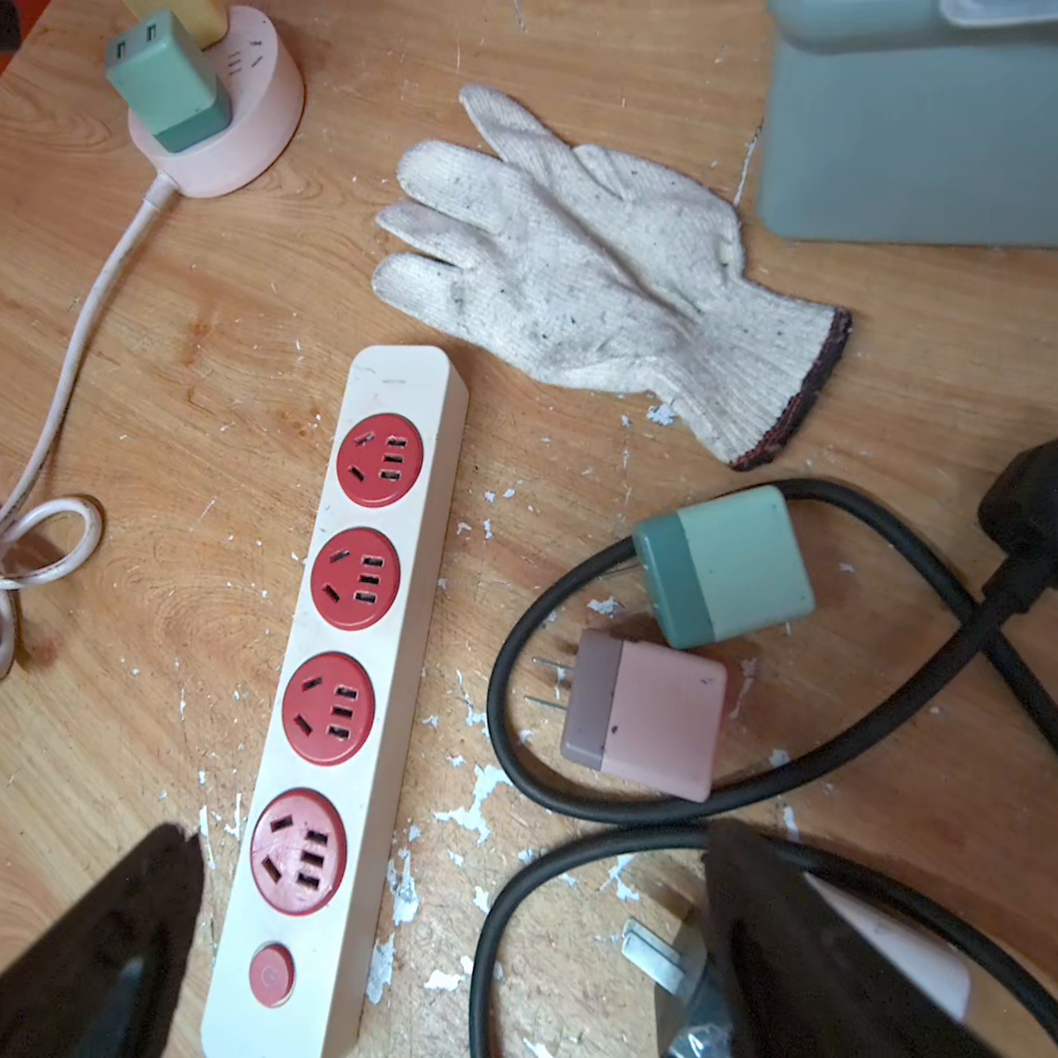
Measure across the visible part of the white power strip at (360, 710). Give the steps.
True span ≈ 5.1 cm
Endpoints: (276, 693), (412, 721)
Span in pixels = √((412 - 276)² + (721 - 693)²) = 139 px
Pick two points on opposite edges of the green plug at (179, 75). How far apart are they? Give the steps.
True span ≈ 4.4 cm
Endpoints: (131, 109), (205, 58)
Span in pixels = √((205 - 131)² + (109 - 58)²) = 90 px
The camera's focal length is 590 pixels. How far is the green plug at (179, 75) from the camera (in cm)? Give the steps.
Distance from the camera = focal length × true span / span in pixels = 590 × 4.4 / 90 = 28.8 cm
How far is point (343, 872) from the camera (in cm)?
20.1
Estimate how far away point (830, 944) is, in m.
0.068
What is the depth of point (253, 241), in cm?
33.2
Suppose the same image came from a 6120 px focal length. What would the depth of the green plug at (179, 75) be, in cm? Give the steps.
Distance from the camera = focal length × true span / span in pixels = 6120 × 4.4 / 90 = 299.2 cm
